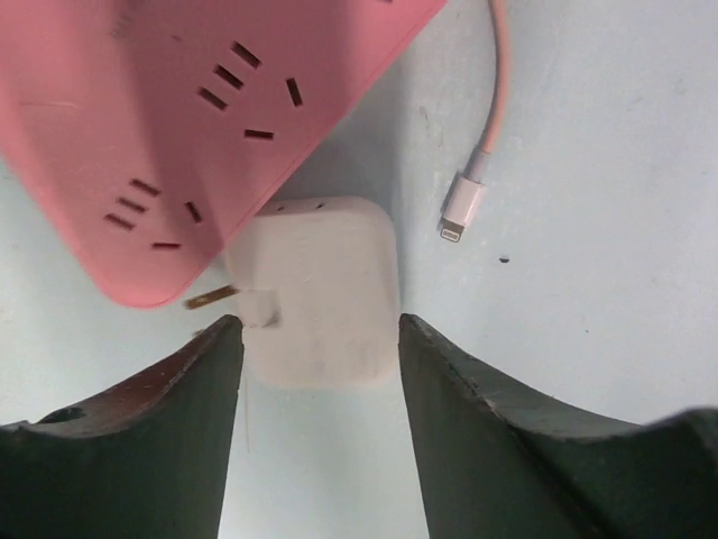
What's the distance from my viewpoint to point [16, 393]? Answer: about 190 millimeters
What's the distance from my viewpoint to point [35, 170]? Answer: about 114 millimeters
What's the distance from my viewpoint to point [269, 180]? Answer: about 125 millimeters
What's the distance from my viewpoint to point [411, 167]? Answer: about 156 millimeters
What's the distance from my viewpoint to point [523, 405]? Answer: about 81 millimeters
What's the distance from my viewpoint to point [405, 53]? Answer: about 143 millimeters
